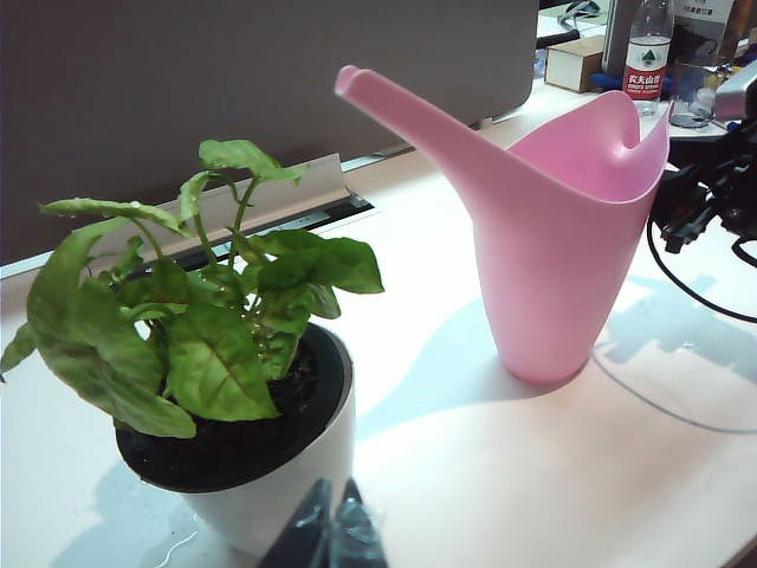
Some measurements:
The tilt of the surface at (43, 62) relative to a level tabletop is 87 deg.
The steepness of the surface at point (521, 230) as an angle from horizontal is 76 deg.
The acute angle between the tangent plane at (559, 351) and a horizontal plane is 79 deg.
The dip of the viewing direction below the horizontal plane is 35 deg.
